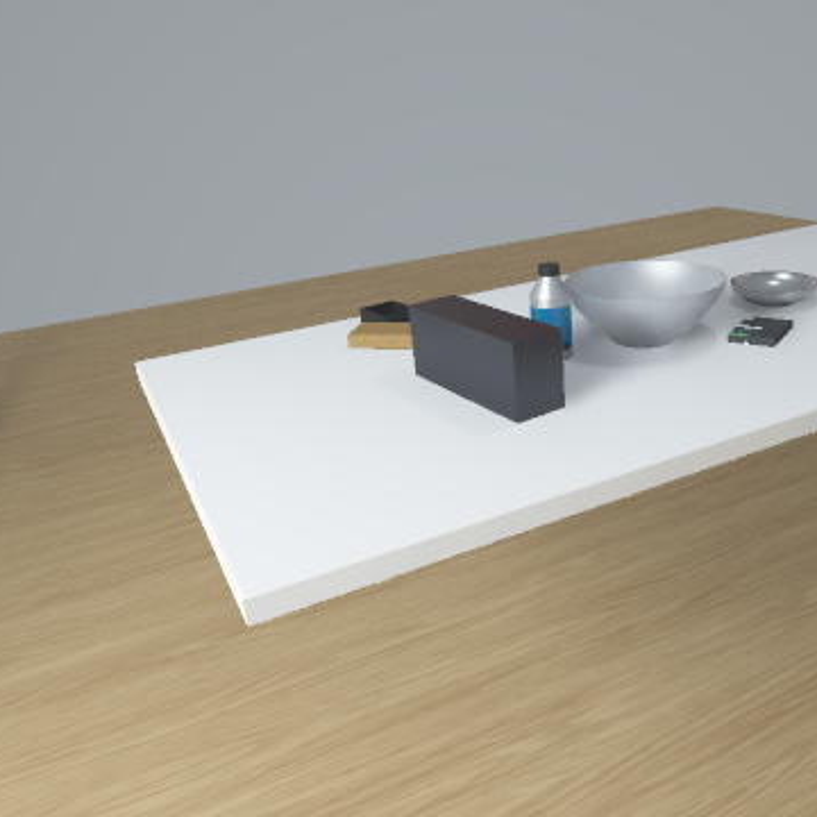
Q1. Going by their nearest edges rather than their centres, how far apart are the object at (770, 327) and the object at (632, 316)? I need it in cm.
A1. 4.3 centimeters

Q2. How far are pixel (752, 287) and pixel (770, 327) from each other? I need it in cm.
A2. 21.9 centimeters

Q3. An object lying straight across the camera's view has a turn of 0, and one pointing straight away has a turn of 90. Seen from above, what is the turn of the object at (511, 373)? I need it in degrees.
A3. 60°

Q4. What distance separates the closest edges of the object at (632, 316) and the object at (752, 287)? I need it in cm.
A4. 10.3 centimeters

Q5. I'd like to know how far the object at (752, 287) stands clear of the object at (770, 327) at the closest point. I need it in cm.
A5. 5.9 centimeters

